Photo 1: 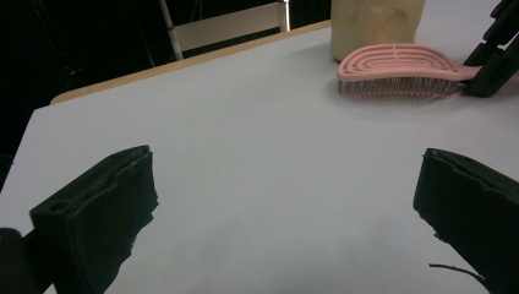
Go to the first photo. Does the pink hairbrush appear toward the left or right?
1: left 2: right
2
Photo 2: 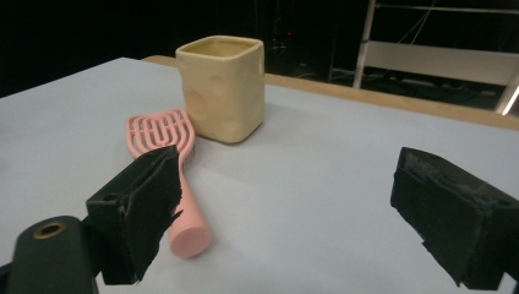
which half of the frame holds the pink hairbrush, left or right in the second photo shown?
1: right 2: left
2
